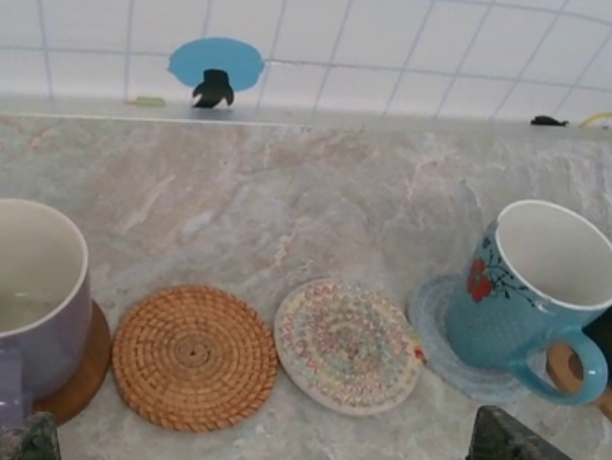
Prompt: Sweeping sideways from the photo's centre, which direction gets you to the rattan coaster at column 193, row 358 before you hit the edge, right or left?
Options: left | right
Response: left

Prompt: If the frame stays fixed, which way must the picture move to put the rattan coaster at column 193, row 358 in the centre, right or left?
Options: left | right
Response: right

